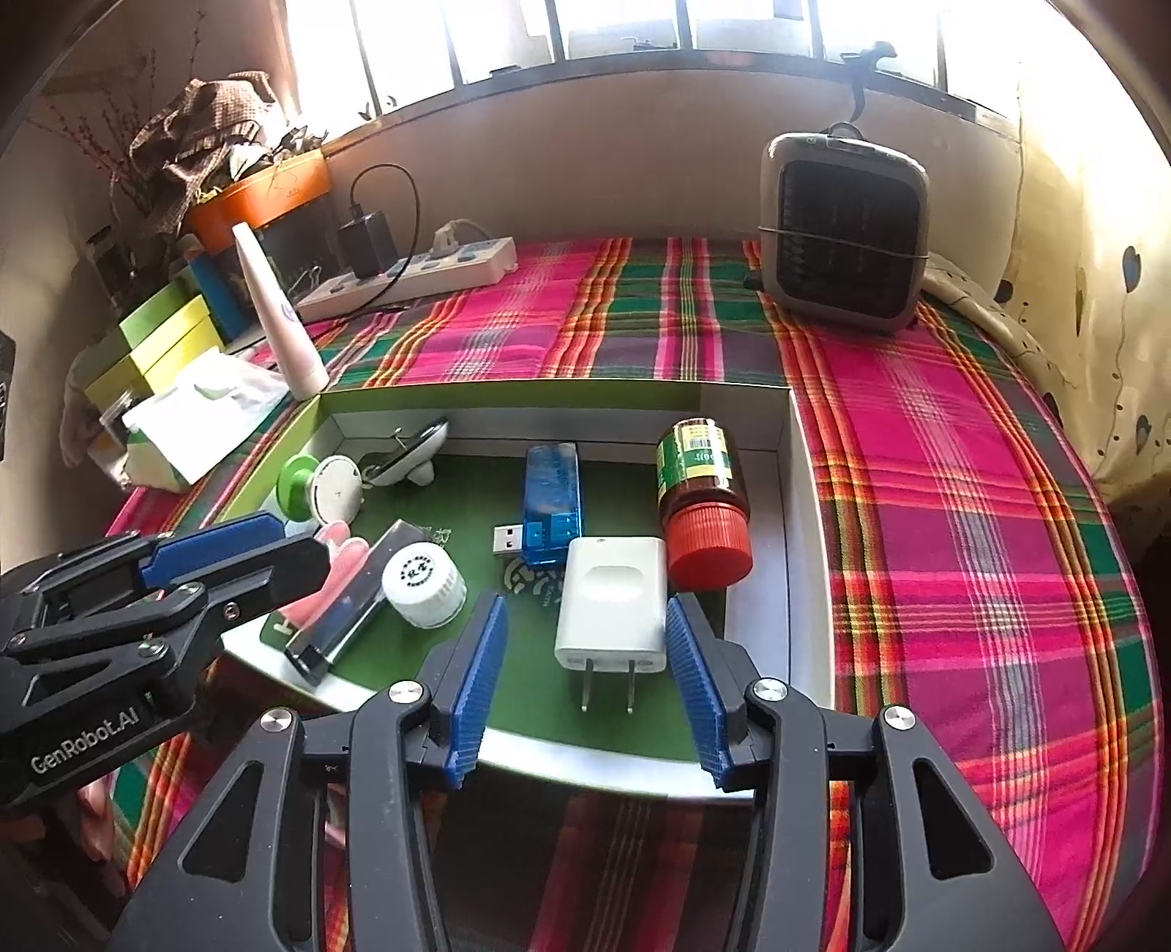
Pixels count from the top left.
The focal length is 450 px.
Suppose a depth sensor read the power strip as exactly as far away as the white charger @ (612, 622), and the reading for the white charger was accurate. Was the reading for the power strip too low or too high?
too low
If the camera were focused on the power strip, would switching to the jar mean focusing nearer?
yes
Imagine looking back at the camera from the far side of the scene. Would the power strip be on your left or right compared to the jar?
right
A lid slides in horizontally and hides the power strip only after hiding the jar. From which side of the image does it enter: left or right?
right
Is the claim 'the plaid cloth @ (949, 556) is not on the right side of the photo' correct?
no
